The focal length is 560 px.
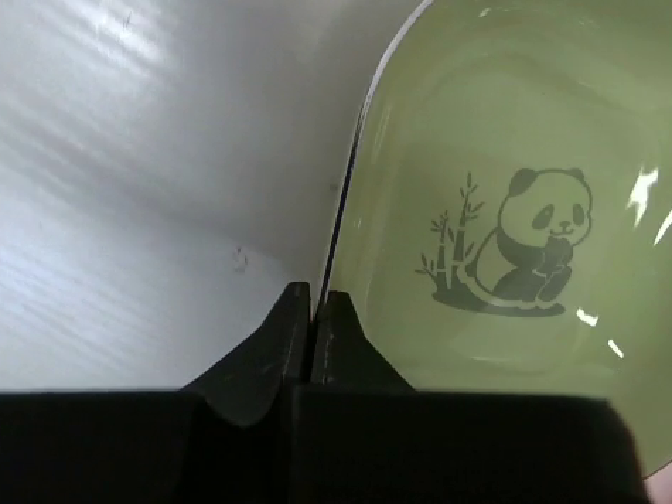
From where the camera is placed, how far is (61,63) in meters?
0.132

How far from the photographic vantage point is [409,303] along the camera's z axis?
17.1 centimetres

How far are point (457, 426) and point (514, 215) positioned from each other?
144mm

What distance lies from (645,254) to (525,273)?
0.043 metres

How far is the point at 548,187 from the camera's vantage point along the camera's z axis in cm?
16.7

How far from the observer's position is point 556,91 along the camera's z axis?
0.513 ft

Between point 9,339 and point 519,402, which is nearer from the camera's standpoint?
point 519,402

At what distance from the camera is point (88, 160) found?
0.142 metres

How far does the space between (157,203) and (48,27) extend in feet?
0.160

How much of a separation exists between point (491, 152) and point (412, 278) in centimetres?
4.4

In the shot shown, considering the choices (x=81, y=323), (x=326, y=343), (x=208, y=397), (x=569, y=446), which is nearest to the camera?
(x=569, y=446)

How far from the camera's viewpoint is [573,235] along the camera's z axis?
17.4 centimetres

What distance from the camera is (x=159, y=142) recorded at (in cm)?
14.4

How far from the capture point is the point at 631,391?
188 mm

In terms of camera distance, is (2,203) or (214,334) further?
(214,334)

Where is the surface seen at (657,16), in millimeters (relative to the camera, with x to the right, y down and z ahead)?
(88, -65, 149)

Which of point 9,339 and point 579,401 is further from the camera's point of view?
point 9,339

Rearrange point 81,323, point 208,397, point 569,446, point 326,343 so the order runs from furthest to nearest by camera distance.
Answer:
point 81,323 > point 326,343 > point 208,397 > point 569,446

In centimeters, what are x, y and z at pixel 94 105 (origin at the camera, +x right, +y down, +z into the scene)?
(-6.0, -3.6, 13.7)

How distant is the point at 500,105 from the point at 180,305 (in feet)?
0.352

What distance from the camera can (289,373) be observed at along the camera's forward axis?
8.8 cm

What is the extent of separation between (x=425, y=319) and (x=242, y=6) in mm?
104

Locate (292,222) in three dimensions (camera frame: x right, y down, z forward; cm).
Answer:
(-1.2, -0.8, 15.9)
